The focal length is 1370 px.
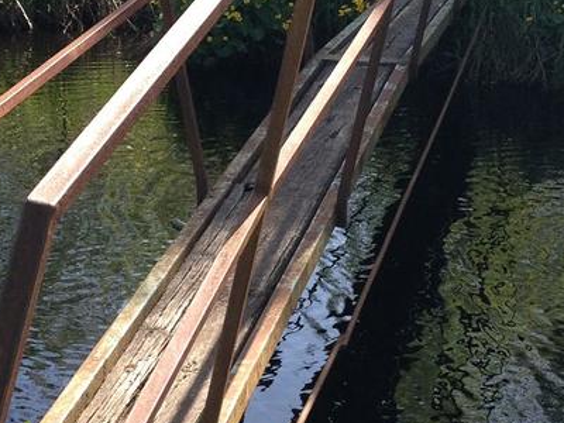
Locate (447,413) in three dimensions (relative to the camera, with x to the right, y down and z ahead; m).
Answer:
(0.49, 0.60, 4.11)

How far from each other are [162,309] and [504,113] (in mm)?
4658

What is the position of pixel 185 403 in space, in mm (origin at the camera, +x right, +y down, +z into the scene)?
(-201, 400, 2893)

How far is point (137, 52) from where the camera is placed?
8772 mm

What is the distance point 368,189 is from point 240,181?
2.15 meters

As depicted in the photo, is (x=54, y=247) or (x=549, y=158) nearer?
(x=54, y=247)

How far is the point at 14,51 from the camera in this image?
8.75m

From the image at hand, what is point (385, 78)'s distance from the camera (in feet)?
17.2

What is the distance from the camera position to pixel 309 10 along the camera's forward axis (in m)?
2.29

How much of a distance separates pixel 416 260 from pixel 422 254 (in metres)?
0.07

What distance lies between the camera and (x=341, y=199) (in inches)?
159

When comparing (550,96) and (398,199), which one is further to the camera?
(550,96)

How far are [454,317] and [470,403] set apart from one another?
2.36 feet

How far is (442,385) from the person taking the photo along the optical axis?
14.1 feet

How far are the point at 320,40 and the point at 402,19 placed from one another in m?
2.14

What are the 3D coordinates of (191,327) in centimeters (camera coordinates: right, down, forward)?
(-12, 16, 188)

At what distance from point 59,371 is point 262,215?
2.14 meters

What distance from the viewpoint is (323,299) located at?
16.4ft

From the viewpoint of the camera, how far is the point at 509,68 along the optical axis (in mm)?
8027

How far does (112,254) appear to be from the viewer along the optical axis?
16.9 feet

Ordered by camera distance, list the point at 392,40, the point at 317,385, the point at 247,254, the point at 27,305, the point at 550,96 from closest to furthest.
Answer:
1. the point at 27,305
2. the point at 247,254
3. the point at 317,385
4. the point at 392,40
5. the point at 550,96

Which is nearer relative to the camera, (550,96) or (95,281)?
(95,281)

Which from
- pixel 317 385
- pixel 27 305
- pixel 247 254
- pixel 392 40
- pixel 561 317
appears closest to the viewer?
pixel 27 305
